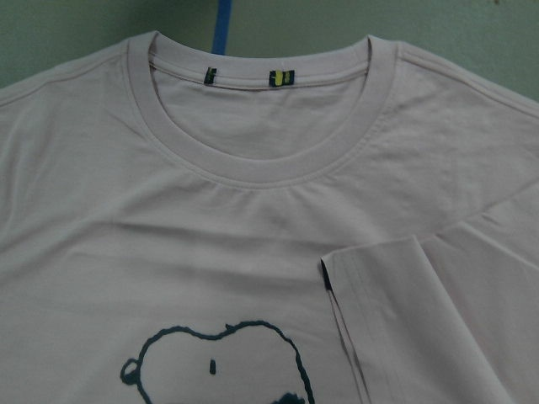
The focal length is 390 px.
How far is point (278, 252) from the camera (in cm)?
24.5
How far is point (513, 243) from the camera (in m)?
0.23
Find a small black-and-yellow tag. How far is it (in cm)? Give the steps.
Position in the image: (280, 77)
Edge pixels: (269, 78), (293, 78)
Size in pixels = 293 - 269 = 24 px
Actual size ≈ 1.7 cm
Depth = focal length × actual size / size in pixels = 390 × 1.7 / 24 = 27.6 cm
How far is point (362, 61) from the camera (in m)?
0.26
